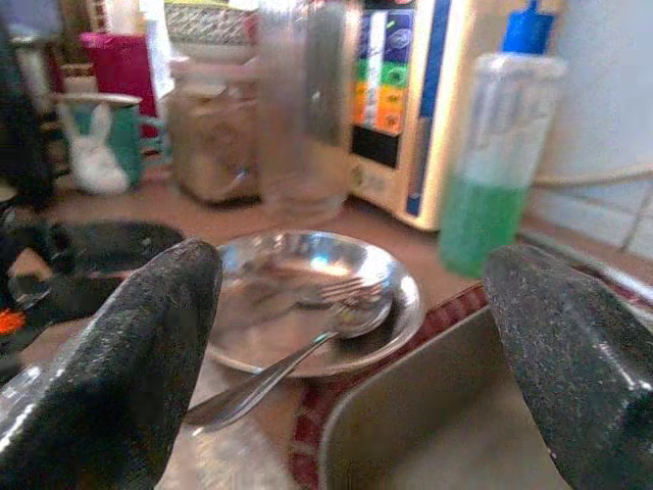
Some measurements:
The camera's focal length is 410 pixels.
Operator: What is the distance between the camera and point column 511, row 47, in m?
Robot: 0.295 meters.
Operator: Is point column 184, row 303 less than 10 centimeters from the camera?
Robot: Yes.
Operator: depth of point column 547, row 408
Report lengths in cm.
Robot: 7.5 centimeters.
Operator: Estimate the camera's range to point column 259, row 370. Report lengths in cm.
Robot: 20.6 centimeters.
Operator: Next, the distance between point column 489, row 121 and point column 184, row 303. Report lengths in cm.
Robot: 28.6 centimeters.
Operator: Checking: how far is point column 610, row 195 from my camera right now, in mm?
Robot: 415 millimeters.
